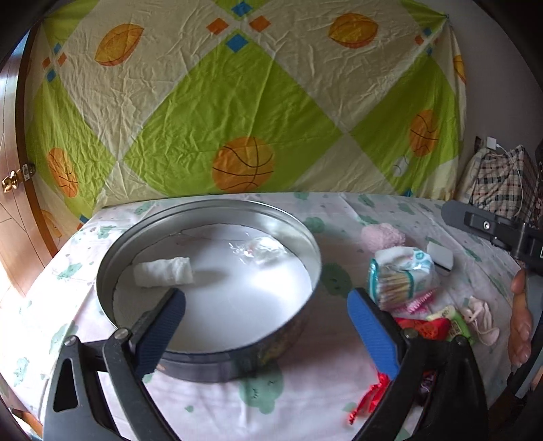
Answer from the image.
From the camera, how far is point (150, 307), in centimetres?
21.4 centimetres

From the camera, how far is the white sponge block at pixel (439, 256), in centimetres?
25.9 centimetres

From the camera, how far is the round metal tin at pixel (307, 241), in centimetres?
25.5 centimetres

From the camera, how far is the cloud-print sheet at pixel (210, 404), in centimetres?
13.2 centimetres

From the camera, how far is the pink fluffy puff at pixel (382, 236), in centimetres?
30.1 centimetres

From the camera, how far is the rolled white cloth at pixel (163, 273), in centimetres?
23.5 centimetres

